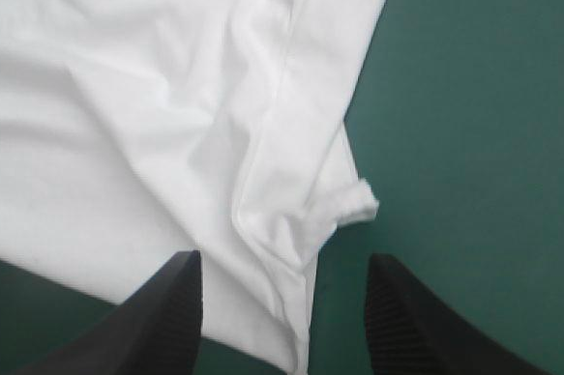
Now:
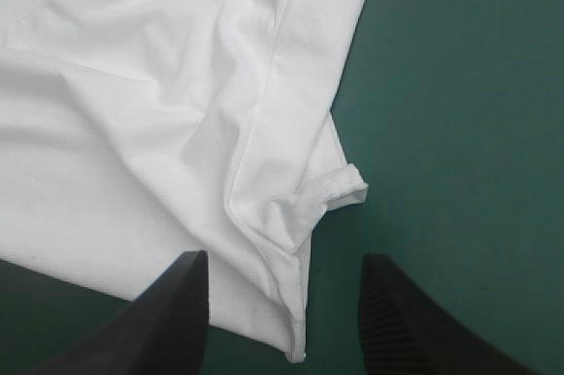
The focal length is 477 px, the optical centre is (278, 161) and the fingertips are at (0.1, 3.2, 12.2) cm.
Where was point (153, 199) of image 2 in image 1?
[159, 206]
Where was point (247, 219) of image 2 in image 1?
[254, 233]
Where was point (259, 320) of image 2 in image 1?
[262, 338]
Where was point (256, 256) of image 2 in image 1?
[262, 272]
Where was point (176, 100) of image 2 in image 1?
[185, 101]
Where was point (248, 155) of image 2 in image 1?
[257, 164]
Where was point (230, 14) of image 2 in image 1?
[244, 11]
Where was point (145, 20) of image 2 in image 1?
[155, 13]
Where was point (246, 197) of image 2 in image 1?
[254, 209]
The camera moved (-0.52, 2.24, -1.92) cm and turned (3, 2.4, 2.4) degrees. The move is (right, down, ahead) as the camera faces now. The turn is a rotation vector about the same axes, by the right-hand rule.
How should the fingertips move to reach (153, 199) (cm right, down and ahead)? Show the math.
Match in image 1: (159, 206)
Lens distortion: small
With the camera's turn undone = (159, 206) rotated by (-3, -2.4, -2.4) degrees = (139, 237)
Parallax in y = 237 - 199 = 38 px
Pixels from centre = 237 - 161 = 76 px
Depth = (focal length * move down - pixels from centre * move ahead) / parallax = (477 * 2.24 - 76 * (-1.92)) / 38 = (1068.48 - (-145.92)) / 38 = 1214.4 / 38 = 32.0 cm
Right of the camera = (x - centre x) * depth / focal length = (153 - 278) * 32.0 / 477 = -8.4 cm
Down from the camera = (y - centre y) * depth / focal length = (199 - 161) * 32.0 / 477 = 2.5 cm
Offset = (right, down, depth) - fingertips = (-8.4, 2.5, 32.0) - (0.1, 3.2, 12.2) = (-8.5, -0.7, 19.8) cm
If I closed now, would that point be between the fingertips? no
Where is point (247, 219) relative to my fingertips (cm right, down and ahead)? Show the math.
Match in image 1: (254, 233)
Lens distortion: small
With the camera's turn undone = (254, 233) rotated by (-3, -2.4, -2.4) degrees = (237, 260)
Parallax in y = 260 - 219 = 41 px
Pixels from centre = 260 - 161 = 99 px
Depth = (focal length * move down - pixels from centre * move ahead) / parallax = (477 * 2.24 - 99 * (-1.92)) / 41 = (1068.48 - (-190.08)) / 41 = 1258.56 / 41 = 30.7 cm
Right of the camera = (x - centre x) * depth / focal length = (247 - 278) * 30.7 / 477 = -2.0 cm
Down from the camera = (y - centre y) * depth / focal length = (219 - 161) * 30.7 / 477 = 3.7 cm
Offset = (right, down, depth) - fingertips = (-2.0, 3.7, 30.7) - (0.1, 3.2, 12.2) = (-2.1, 0.5, 18.5) cm
If I closed now, would that point be between the fingertips? no
